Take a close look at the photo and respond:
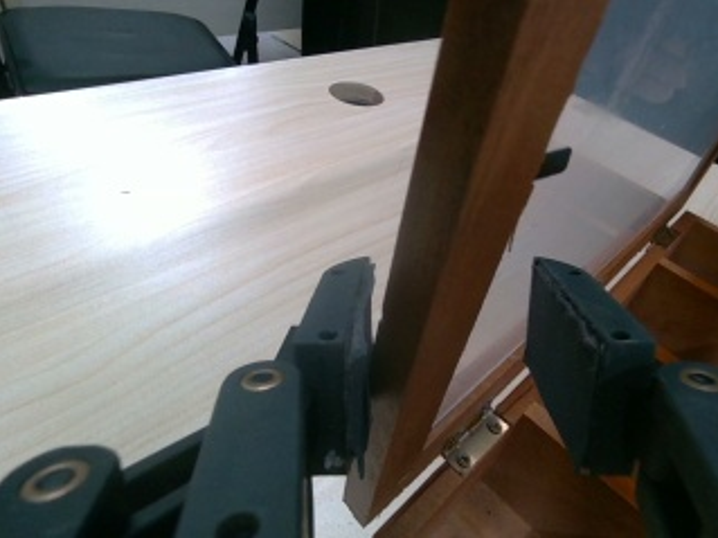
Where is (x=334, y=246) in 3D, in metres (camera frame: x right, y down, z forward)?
(-0.013, -0.013, 0.281)

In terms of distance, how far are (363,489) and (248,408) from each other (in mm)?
52

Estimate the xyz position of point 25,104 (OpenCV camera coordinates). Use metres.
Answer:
(-0.220, -0.110, 0.344)

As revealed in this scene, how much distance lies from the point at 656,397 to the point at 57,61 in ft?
3.392

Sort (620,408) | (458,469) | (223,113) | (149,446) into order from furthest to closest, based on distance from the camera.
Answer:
(223,113)
(149,446)
(458,469)
(620,408)

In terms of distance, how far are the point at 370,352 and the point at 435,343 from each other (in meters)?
0.015

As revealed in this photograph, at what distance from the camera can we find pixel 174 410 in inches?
7.76

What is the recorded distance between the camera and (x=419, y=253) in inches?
2.56

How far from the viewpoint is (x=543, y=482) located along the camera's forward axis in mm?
160

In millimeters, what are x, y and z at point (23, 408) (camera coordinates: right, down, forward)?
(-123, 52, 191)

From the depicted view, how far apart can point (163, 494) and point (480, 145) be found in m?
0.059

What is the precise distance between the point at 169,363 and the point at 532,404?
14.7cm

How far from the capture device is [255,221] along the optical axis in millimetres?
288

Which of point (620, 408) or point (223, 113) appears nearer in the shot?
point (620, 408)

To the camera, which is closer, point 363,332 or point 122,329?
point 363,332

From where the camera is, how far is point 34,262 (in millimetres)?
244

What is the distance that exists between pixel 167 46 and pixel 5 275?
891 mm

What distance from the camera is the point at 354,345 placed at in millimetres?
77

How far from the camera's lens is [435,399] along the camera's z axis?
0.298 ft

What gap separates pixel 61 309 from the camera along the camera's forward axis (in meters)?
0.226

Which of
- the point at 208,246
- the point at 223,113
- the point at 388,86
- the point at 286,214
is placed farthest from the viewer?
the point at 388,86

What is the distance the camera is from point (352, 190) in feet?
1.070

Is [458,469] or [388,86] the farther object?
[388,86]
